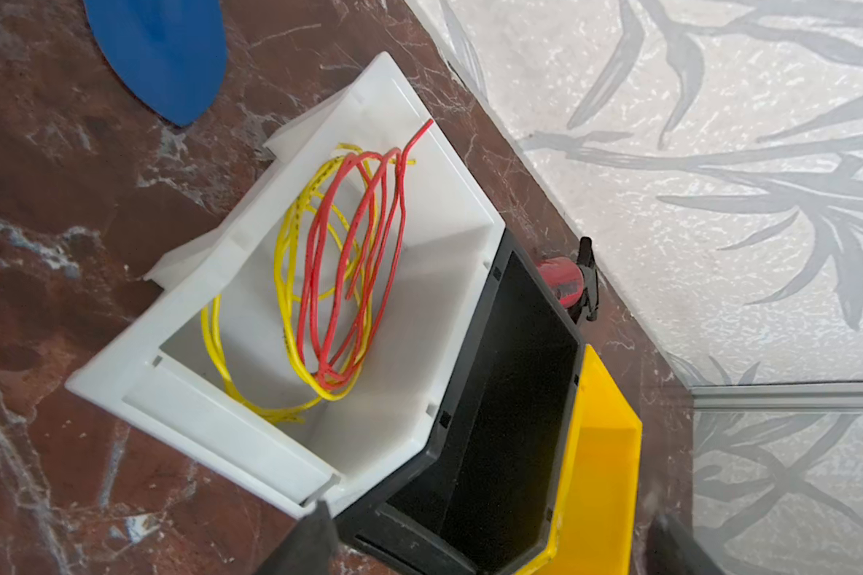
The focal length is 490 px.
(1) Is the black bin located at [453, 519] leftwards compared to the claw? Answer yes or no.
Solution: yes
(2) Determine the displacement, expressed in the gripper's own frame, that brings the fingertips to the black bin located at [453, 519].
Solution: Shift 2.0cm to the left, 20.6cm down and 16.1cm forward.
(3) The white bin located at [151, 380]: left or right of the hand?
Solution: It's left for the white bin located at [151, 380].
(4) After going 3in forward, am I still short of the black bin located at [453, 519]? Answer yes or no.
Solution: yes
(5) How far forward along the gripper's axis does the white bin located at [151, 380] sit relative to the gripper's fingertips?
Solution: Roughly 8.2cm ahead of the tips.
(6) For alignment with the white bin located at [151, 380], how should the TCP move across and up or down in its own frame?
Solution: It's 12.1cm to the left and 2.9cm down.
